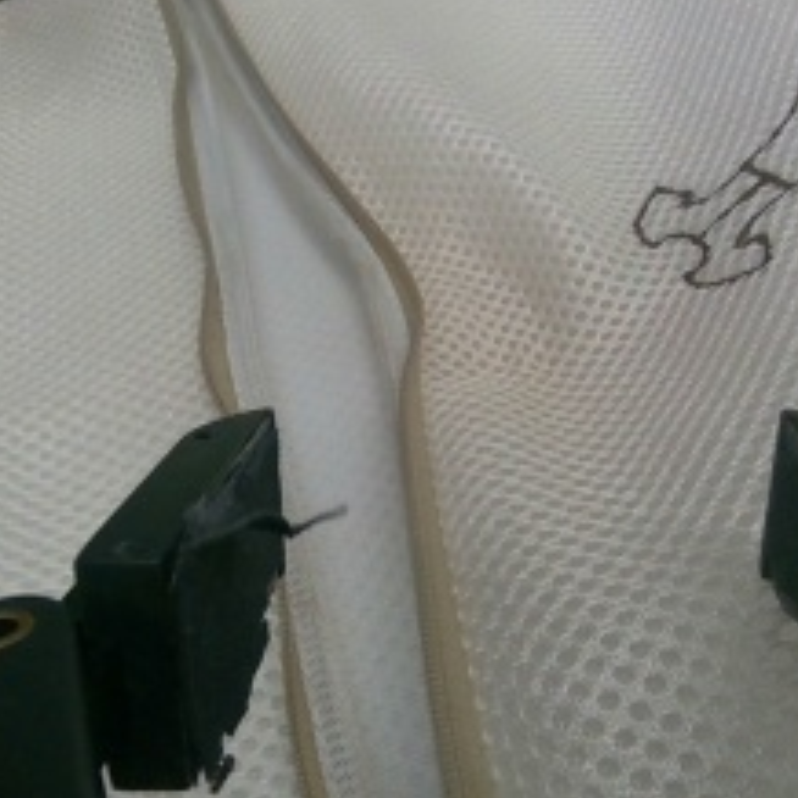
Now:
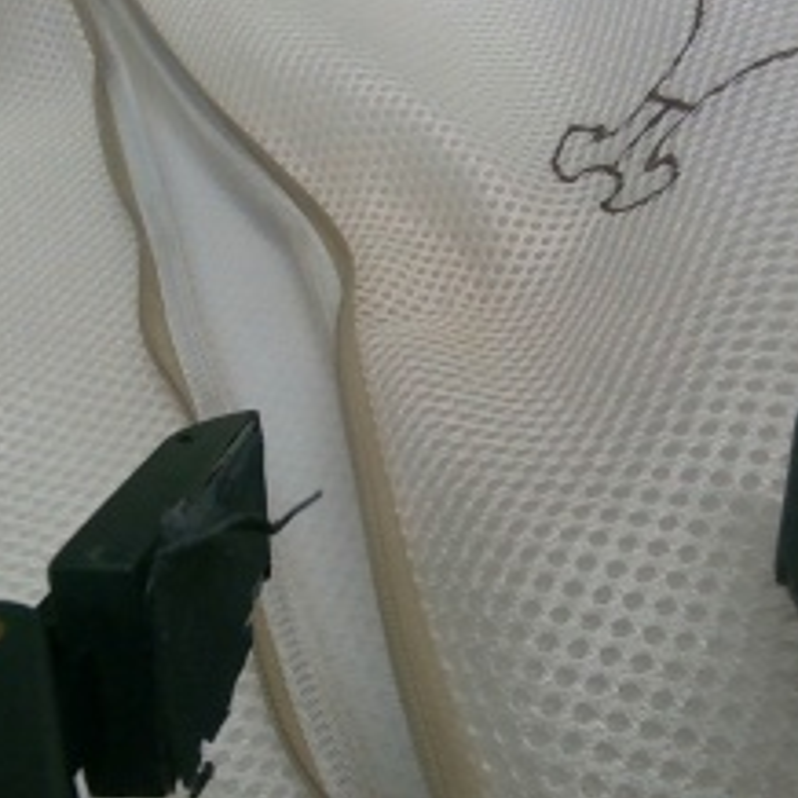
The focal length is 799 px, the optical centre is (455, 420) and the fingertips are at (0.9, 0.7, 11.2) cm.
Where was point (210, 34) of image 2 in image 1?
[296, 55]
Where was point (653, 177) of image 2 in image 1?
[743, 255]
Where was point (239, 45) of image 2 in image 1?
[325, 70]
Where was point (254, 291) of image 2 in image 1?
[317, 325]
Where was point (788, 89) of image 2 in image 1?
out of view
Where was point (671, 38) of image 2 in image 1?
[772, 107]
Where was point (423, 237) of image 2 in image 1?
[496, 289]
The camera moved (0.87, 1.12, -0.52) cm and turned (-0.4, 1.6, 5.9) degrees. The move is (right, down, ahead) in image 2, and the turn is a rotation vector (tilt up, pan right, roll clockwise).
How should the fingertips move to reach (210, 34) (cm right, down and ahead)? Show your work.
In image 1: (296, 55)
Lens distortion: small
Without the rotation = (296, 55) rotated by (0.4, -1.6, -5.9) degrees = (235, 65)
Shift in y = 65 - 34 = 31 px
Pixels from centre = 65 - 420 = -355 px
Depth = (focal length * move down - pixels from centre * move ahead) / shift = (799 * 1.12 - (-355) * (-0.52)) / 31 = (894.88 - 184.6) / 31 = 710.28 / 31 = 22.9 cm
Right of the camera = (x - centre x) * depth / focal length = (210 - 455) * 22.9 / 799 = -7.0 cm
Down from the camera = (y - centre y) * depth / focal length = (34 - 420) * 22.9 / 799 = -11.1 cm
From the fingertips = (right, down, depth) - fingertips = (-7.0, -11.1, 22.9) - (0.9, 0.7, 11.2) = (-7.9, -11.8, 11.7) cm
Between the fingers? no
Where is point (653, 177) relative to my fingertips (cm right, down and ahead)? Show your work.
In image 1: (743, 255)
Lens distortion: small
Without the rotation = (743, 255) rotated by (0.4, -1.6, -5.9) degrees = (700, 223)
Shift in x = 700 - 653 = 47 px
Pixels from centre = 700 - 455 = 245 px
Depth = (focal length * move right - pixels from centre * move ahead) / shift = (799 * 0.87 - 245 * (-0.52)) / 47 = (695.13 - (-127.4)) / 47 = 822.53 / 47 = 17.5 cm
Right of the camera = (x - centre x) * depth / focal length = (653 - 455) * 17.5 / 799 = 4.3 cm
Down from the camera = (y - centre y) * depth / focal length = (177 - 420) * 17.5 / 799 = -5.3 cm
From the fingertips = (right, down, depth) - fingertips = (4.3, -5.3, 17.5) - (0.9, 0.7, 11.2) = (3.4, -6.0, 6.3) cm
Between the fingers? no
